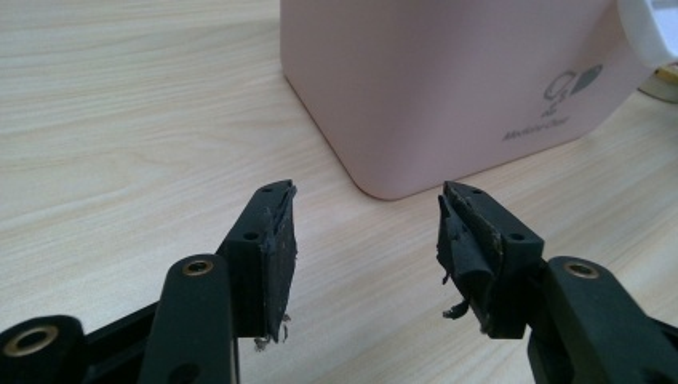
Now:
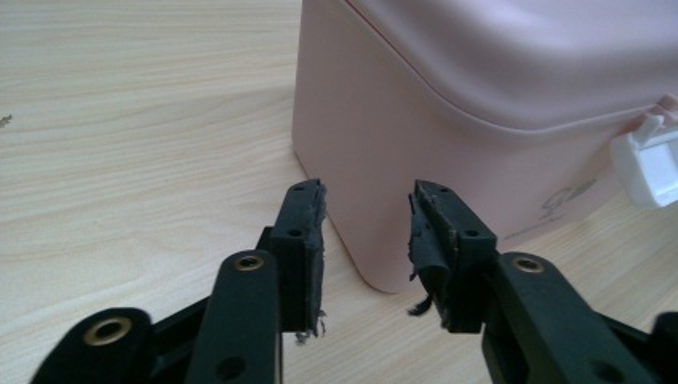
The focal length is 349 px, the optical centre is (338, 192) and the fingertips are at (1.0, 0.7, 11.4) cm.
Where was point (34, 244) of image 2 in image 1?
[13, 158]
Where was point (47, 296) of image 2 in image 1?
[28, 204]
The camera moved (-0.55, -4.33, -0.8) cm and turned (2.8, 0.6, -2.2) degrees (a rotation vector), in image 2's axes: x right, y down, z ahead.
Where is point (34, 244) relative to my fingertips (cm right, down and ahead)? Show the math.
Same point in image 1: (13, 158)
Lens distortion: small
Without the rotation = (13, 158) rotated by (-2.8, -0.6, 2.2) degrees = (9, 162)
Shift in y = 162 - 244 = -82 px
Pixels from centre = 162 - 192 = -30 px
Depth = (focal length · move down - pixels from centre · move ahead) / shift = (349 · (-4.33) - (-30) · (-0.8)) / (-82) = (-1511.17 - 24) / (-82) = -1535.17 / (-82) = 18.7 cm
Right of the camera ≈ -16.5 cm
Down from the camera ≈ 2.8 cm
From the fingertips = (right, down, depth) - fingertips = (-16.5, 2.8, 18.7) - (1.0, 0.7, 11.4) = (-17.5, 2.1, 7.3) cm
Would the fingertips close on that exact spot? no
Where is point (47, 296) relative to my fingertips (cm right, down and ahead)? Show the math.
Same point in image 1: (28, 204)
Lens distortion: small
Without the rotation = (28, 204) rotated by (-2.8, -0.6, 2.2) degrees = (20, 209)
Shift in y = 209 - 296 = -87 px
Pixels from centre = 209 - 192 = 17 px
Depth = (focal length · move down - pixels from centre · move ahead) / shift = (349 · (-4.33) - 17 · (-0.8)) / (-87) = (-1511.17 - (-13.6)) / (-87) = -1497.57 / (-87) = 17.2 cm
Right of the camera ≈ -14.6 cm
Down from the camera ≈ 5.2 cm
From the fingertips = (right, down, depth) - fingertips = (-14.6, 5.2, 17.2) - (1.0, 0.7, 11.4) = (-15.6, 4.5, 5.8) cm
Would the fingertips close on that exact spot? no
